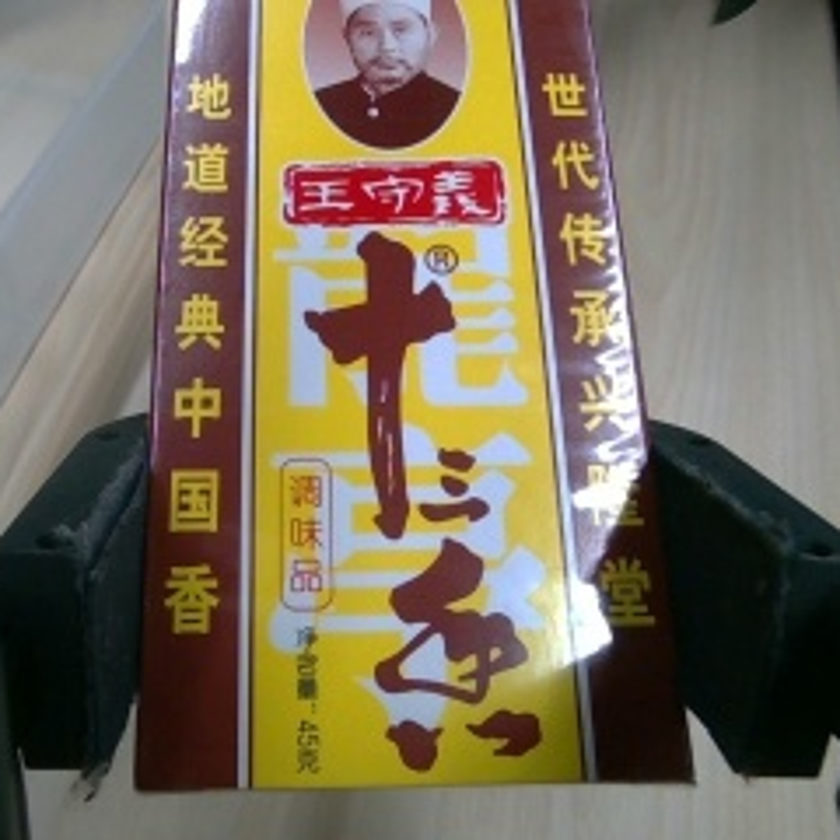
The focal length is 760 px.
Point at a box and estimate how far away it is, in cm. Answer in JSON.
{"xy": [411, 621], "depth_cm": 7.9}
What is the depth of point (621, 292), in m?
0.089
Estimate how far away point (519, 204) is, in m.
0.092
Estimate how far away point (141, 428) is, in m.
0.089
